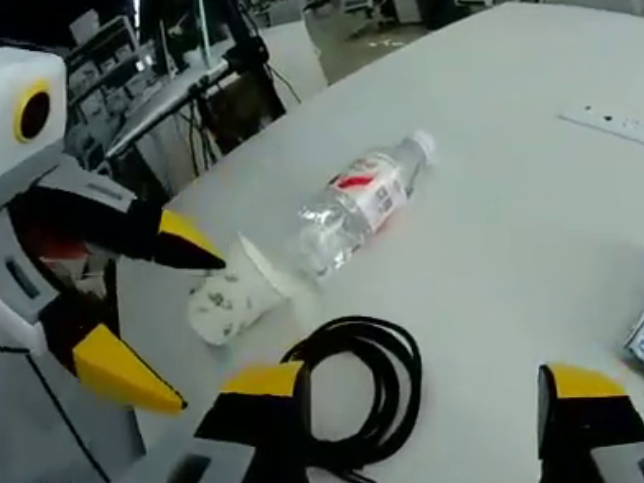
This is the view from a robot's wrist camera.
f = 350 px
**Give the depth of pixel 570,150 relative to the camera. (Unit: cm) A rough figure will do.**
roughly 27 cm

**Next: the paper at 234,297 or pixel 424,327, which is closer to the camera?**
pixel 424,327

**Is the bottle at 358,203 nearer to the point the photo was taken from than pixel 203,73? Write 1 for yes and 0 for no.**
1

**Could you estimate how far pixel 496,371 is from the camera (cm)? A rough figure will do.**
roughly 19 cm

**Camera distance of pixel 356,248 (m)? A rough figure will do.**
roughly 0.30 m

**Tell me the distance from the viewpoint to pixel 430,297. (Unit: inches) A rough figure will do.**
roughly 10 in

